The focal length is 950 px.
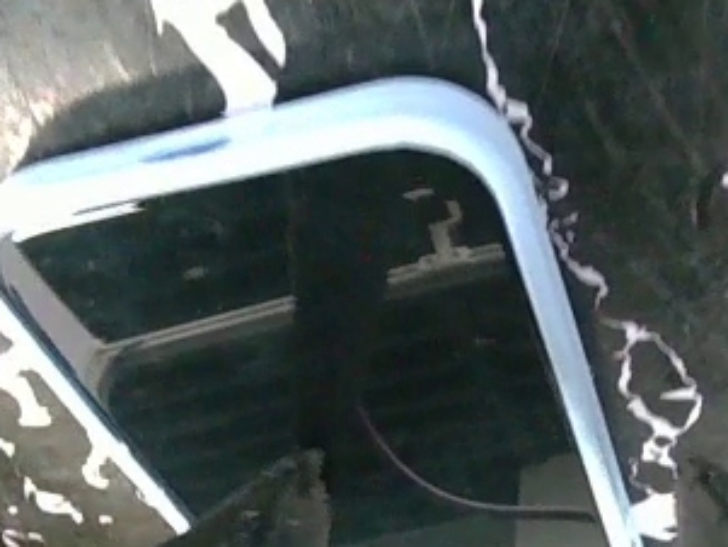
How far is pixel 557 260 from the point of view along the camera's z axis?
0.131 metres

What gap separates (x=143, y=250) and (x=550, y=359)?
5.7 centimetres

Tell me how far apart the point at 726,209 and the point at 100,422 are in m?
0.099

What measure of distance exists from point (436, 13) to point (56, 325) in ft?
0.230

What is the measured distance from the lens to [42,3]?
0.389ft

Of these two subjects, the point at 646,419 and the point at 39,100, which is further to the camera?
the point at 646,419

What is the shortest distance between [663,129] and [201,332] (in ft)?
0.227

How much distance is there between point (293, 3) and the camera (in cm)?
11.3

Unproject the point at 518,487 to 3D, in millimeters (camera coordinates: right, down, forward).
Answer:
(25, 35, 152)

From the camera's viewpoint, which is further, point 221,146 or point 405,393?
point 405,393

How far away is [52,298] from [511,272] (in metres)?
0.064

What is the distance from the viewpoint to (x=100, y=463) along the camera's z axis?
6.98 inches

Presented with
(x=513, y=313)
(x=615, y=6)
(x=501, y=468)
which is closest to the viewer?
(x=615, y=6)

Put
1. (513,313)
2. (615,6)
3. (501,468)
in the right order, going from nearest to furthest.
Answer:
(615,6), (513,313), (501,468)

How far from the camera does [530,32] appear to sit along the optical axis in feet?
0.363

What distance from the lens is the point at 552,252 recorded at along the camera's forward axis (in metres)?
0.122

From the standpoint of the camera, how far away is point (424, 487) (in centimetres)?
15.5

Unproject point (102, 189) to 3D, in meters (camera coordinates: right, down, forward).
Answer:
(-0.032, -0.010, 0.125)

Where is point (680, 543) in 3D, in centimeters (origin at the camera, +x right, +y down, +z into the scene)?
(4.4, 3.8, 12.6)

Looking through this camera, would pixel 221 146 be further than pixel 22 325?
No

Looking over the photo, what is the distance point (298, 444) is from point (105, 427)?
3.0cm

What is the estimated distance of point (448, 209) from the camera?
0.117 metres

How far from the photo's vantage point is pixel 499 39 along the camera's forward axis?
112mm
